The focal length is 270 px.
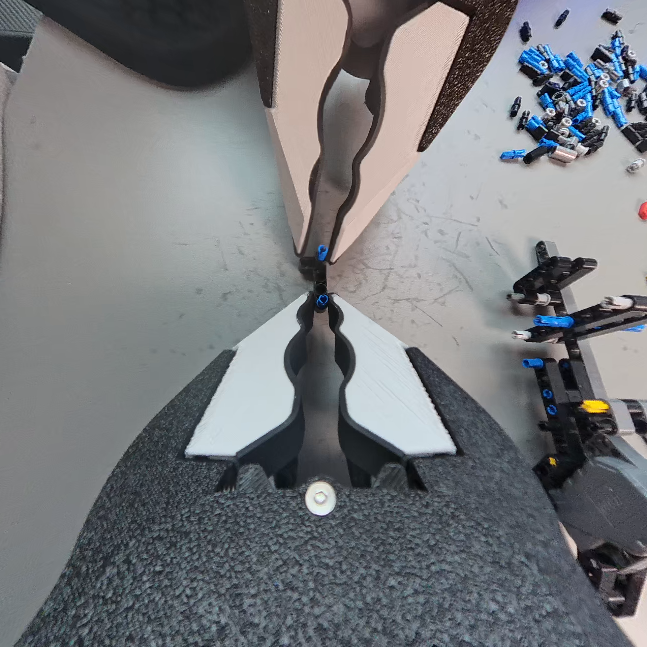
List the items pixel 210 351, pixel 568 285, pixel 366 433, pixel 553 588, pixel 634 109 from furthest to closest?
1. pixel 634 109
2. pixel 568 285
3. pixel 210 351
4. pixel 366 433
5. pixel 553 588

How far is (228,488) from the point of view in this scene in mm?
60

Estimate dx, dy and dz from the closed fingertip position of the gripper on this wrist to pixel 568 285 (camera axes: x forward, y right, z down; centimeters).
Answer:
(1.3, 15.0, -0.9)

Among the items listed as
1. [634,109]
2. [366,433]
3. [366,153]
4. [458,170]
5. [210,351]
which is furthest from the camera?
[634,109]

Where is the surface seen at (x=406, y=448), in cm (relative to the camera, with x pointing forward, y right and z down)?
(6.4, 2.0, 3.0)

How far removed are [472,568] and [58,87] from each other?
0.286 metres

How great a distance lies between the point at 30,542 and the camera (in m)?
0.115

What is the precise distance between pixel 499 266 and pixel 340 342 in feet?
0.455

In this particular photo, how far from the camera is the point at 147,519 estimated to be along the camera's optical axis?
2.05 inches

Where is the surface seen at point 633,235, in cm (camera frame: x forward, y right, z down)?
(19.8, 22.6, -6.4)

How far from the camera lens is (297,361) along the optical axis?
0.341 ft

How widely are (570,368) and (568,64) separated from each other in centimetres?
26.0

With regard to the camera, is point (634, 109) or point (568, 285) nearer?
point (568, 285)

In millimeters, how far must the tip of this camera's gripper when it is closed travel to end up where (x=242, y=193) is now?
83

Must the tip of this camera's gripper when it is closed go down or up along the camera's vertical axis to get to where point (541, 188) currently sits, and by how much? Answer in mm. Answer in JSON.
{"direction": "up", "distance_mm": 83}

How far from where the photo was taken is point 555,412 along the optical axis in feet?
0.457

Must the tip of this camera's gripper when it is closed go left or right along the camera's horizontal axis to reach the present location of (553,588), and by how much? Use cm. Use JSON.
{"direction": "right", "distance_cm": 3.7}

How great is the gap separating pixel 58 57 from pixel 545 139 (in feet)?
1.085

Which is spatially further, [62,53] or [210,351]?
[62,53]

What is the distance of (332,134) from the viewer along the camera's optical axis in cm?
18.4

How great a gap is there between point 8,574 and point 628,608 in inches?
10.48

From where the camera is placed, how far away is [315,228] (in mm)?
167

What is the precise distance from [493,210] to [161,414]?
0.730ft

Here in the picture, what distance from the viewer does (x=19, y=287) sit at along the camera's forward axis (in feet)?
0.450

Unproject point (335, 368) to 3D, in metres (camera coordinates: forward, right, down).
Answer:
(0.149, 0.007, 0.025)

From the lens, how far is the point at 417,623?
0.125 feet
